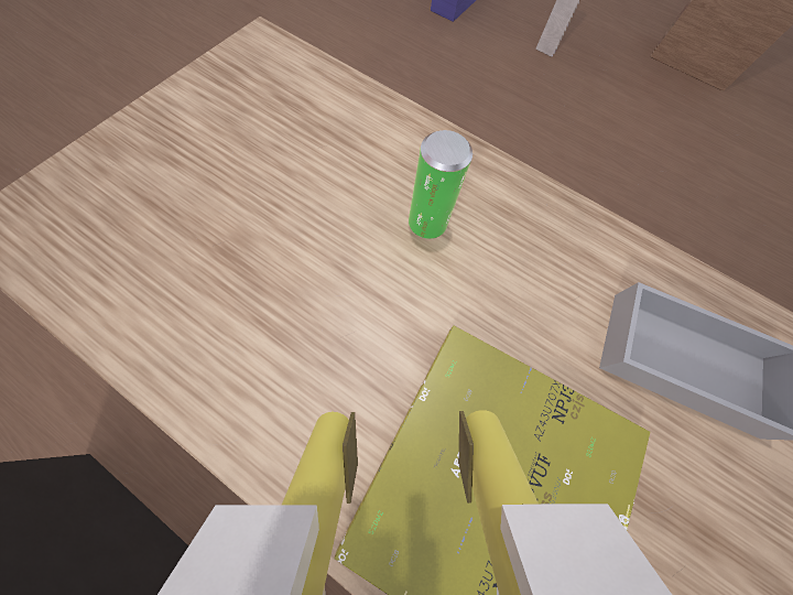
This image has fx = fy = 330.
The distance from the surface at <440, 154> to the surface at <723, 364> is 42 cm.
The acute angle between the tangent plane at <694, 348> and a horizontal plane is 0°.
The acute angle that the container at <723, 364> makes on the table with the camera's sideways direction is 24°.
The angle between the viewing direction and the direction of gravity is 22°.
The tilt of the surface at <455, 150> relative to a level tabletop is 0°.
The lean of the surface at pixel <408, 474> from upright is 90°.
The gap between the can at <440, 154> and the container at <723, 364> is 24 cm.
